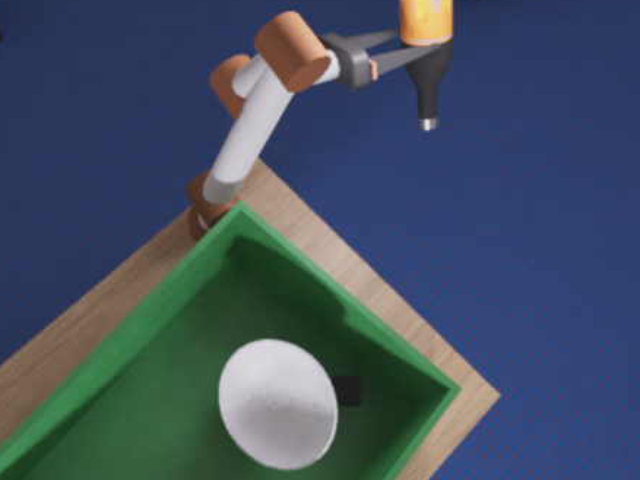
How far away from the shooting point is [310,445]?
3.534 feet

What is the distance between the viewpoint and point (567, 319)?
2.205 metres

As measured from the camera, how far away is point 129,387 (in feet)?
3.945

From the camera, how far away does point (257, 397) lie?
111.9 cm

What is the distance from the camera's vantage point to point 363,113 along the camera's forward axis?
7.641ft

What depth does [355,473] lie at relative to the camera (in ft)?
3.977

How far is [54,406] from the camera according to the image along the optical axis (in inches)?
38.96

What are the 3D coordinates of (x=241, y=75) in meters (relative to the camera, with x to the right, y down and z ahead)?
(-0.103, -0.216, 0.980)

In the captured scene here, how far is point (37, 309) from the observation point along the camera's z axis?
2001mm

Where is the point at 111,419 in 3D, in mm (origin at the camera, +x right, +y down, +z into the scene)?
(-323, 276, 1184)
